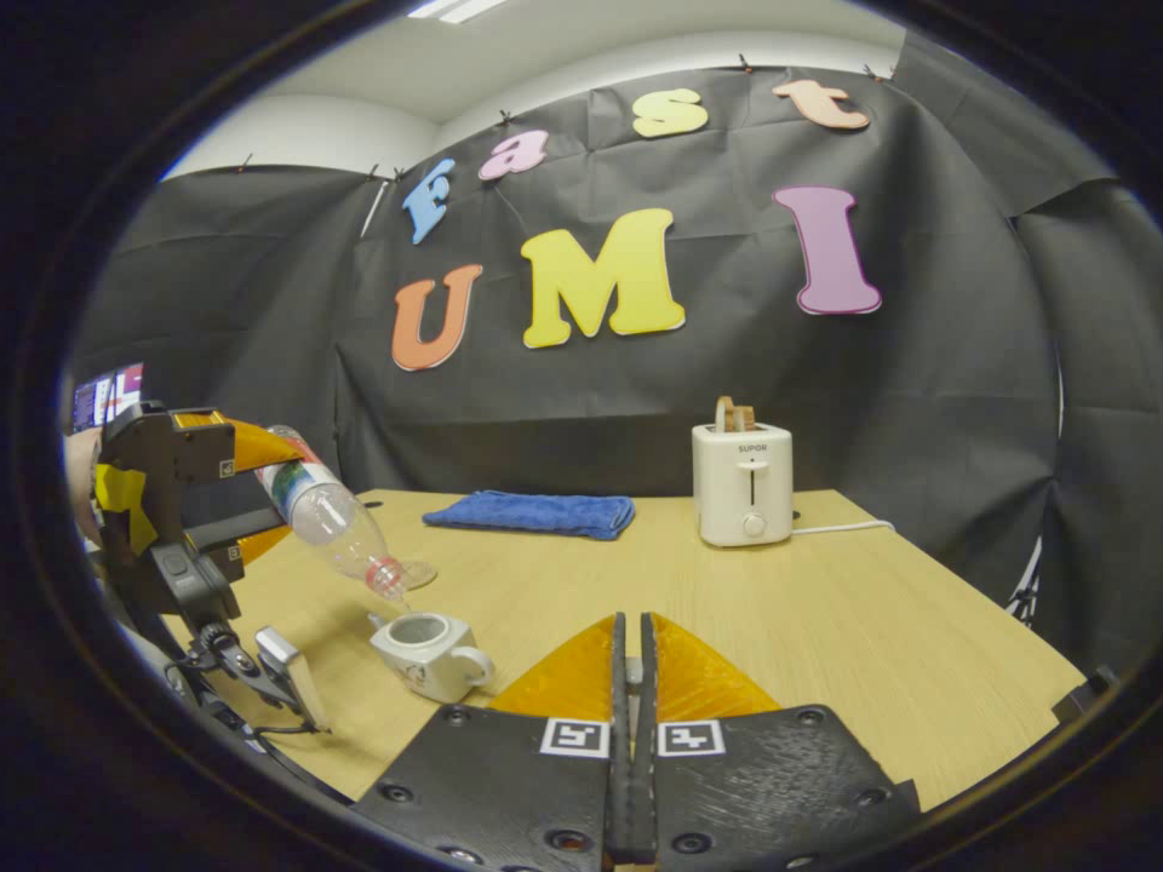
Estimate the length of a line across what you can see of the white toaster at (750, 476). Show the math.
True size ≈ 12.3 cm
Edges: (693, 478), (792, 475)
Size in the image = sqrt((792 - 693)^2 + (478 - 475)^2) = 99 px
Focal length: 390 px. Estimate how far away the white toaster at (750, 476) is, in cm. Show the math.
Distance = focal length * true size / size in the image = 390 * 12.3 / 99 = 48.5 cm
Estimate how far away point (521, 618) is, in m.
0.312
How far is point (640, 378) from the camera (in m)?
0.703
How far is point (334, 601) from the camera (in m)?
0.292
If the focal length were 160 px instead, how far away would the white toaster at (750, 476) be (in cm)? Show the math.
Distance = focal length * true size / size in the image = 160 * 12.3 / 99 = 19.9 cm
